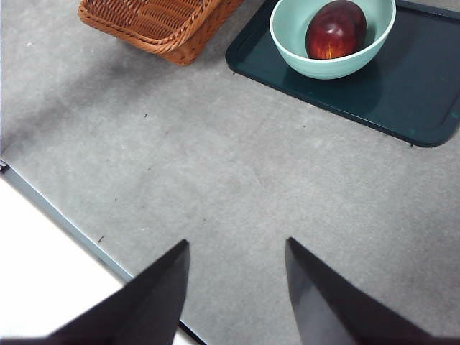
### Give me the in-plane correction for aiming the gripper at the basket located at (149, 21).
To line the gripper up with the basket, it should move 12.5 cm to the left and 10.4 cm up.

### How far is the fingertip position from the pale green bowl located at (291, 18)?
Distance from the fingertips to the pale green bowl: 31.7 cm.

### how far r the fingers from the tray located at (405, 95)
Measured from the fingertips, the tray located at (405, 95) is 28.4 cm away.

